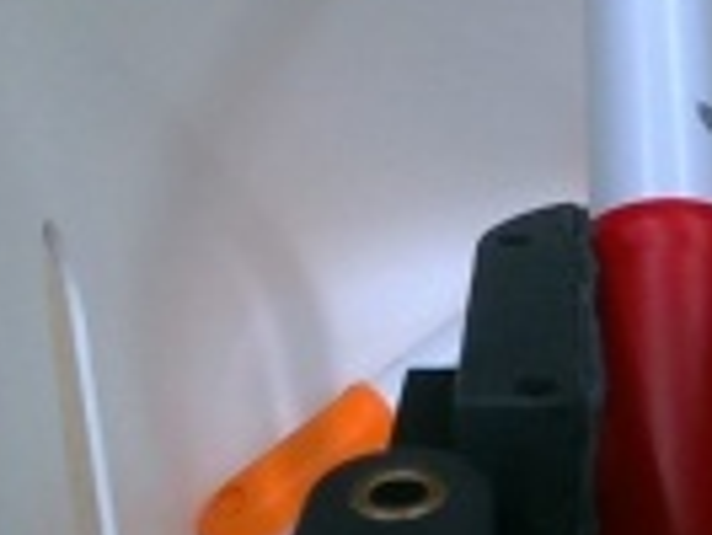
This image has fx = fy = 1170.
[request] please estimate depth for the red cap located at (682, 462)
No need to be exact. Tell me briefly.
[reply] That's 85 mm.
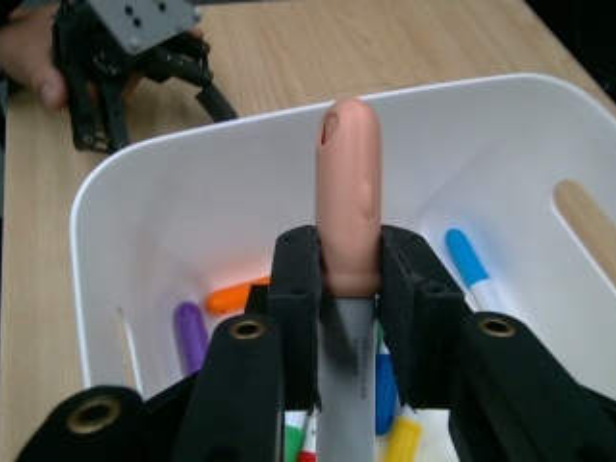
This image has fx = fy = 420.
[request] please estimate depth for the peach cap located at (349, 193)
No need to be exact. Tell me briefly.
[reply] That's 101 mm.
